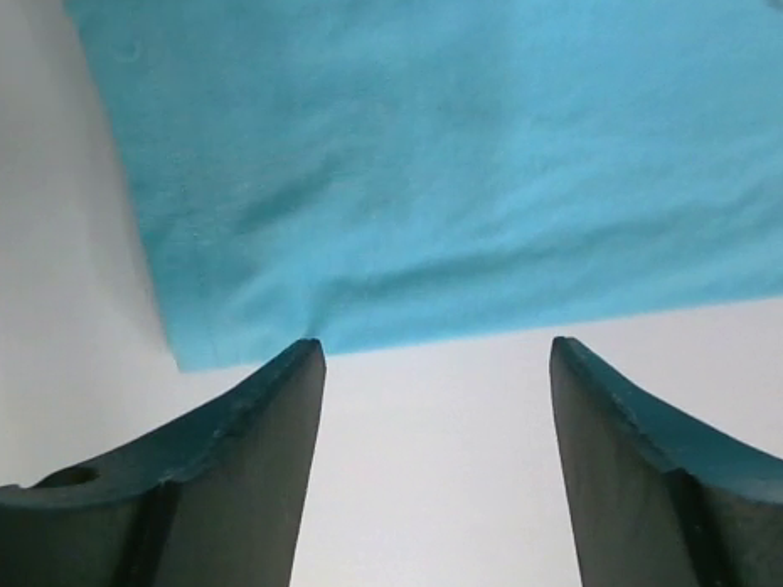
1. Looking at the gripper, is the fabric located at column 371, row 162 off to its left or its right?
left
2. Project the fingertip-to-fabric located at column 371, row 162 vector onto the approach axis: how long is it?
5.8cm
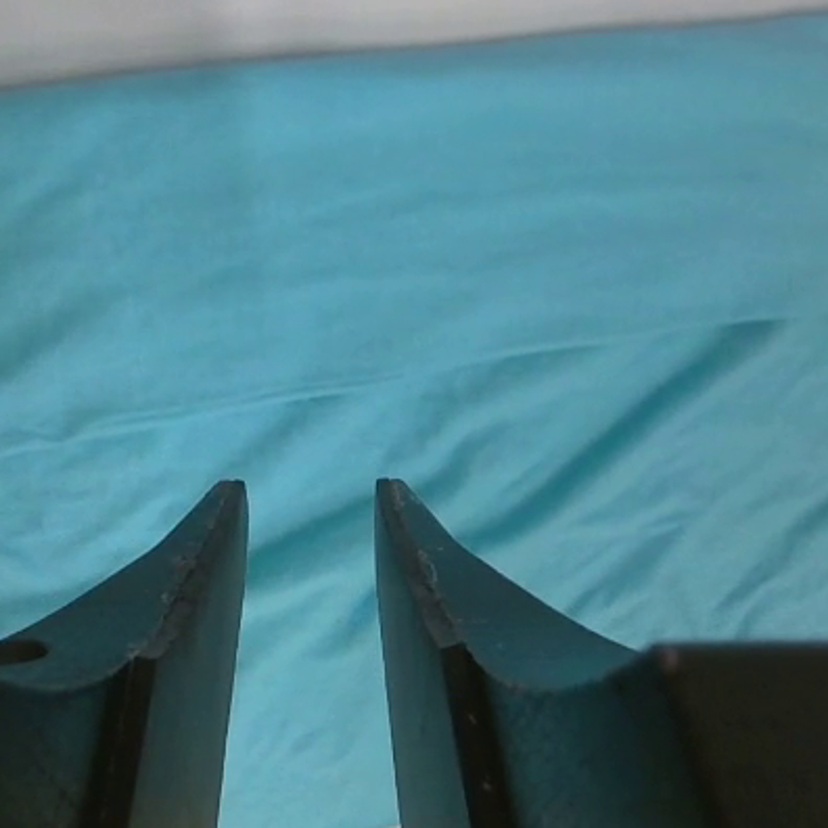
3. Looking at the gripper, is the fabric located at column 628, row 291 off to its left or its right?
right
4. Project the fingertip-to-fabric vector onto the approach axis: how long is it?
12.4cm
